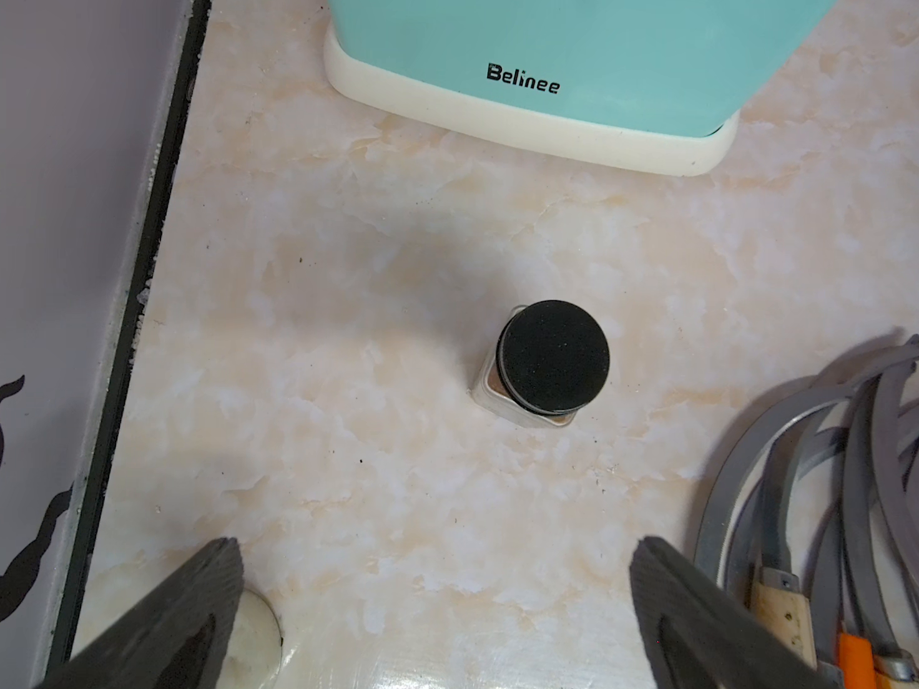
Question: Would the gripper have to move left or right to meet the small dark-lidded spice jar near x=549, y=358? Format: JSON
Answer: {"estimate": "right"}

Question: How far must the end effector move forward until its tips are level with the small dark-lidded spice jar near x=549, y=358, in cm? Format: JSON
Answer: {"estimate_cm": 7.7}

